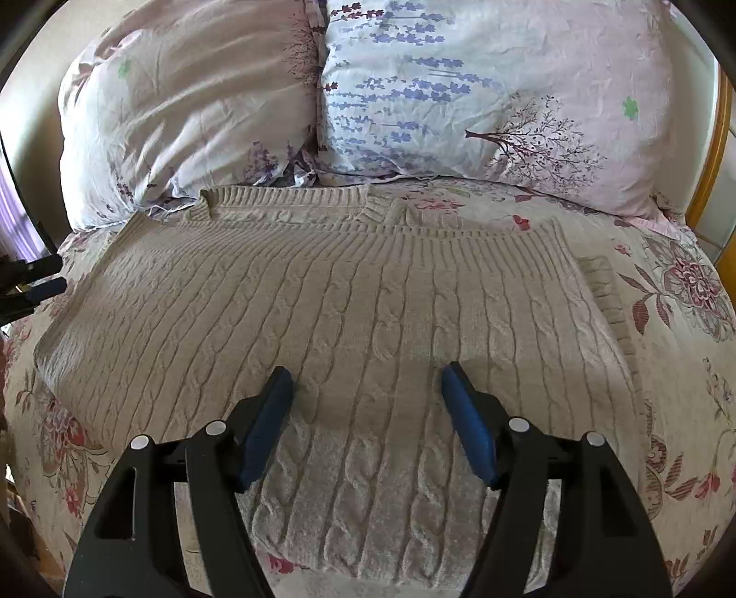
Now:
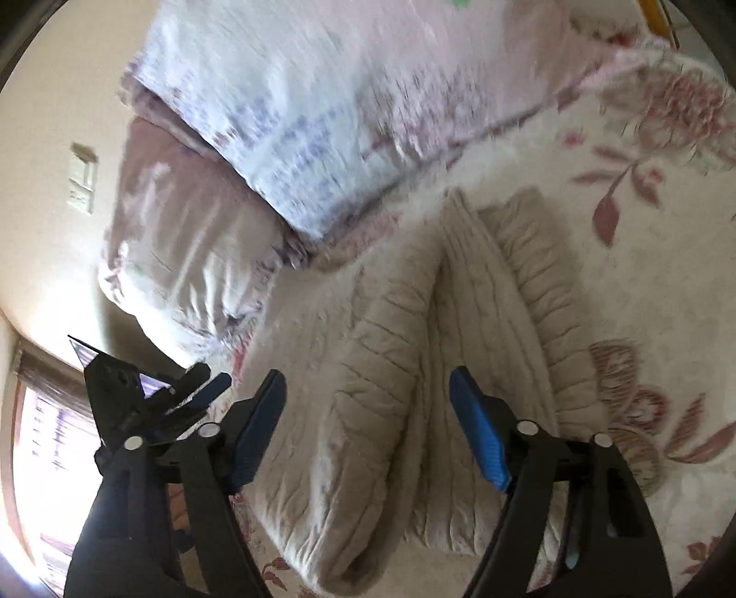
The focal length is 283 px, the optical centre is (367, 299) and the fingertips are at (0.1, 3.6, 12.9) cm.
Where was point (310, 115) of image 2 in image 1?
[468, 67]
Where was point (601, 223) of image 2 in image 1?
[637, 316]
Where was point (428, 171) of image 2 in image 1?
[492, 189]
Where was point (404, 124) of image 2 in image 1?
[520, 142]
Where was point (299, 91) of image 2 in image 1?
[480, 45]
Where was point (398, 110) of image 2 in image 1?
[528, 130]
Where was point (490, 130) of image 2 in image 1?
[562, 198]
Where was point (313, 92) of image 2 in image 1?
[490, 56]
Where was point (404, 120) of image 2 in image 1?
[524, 140]
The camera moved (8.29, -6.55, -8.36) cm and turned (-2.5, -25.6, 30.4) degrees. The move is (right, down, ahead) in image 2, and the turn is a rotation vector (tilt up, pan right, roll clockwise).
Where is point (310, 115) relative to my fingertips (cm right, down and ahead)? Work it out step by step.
Match in image 1: (468, 67)
Lens distortion: too large to triangulate
Estimated depth ≈ 20.8 cm
Right of the camera ≈ -5.0 cm
Down from the camera ≈ -16.2 cm
Offset = (right, down, depth) - fingertips = (-5.0, -16.2, 20.8) - (0.1, 3.6, 12.9) = (-5.1, -19.8, 7.9) cm
Would the fingertips close on that exact spot? no
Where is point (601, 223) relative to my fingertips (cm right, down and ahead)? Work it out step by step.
Match in image 1: (637, 316)
Lens distortion: too large to triangulate
Estimated depth ≈ 12.3 cm
Right of the camera ≈ 14.2 cm
Down from the camera ≈ -4.6 cm
Offset = (right, down, depth) - fingertips = (14.2, -4.6, 12.3) - (0.1, 3.6, 12.9) = (14.1, -8.2, -0.6) cm
Would the fingertips close on that exact spot? no
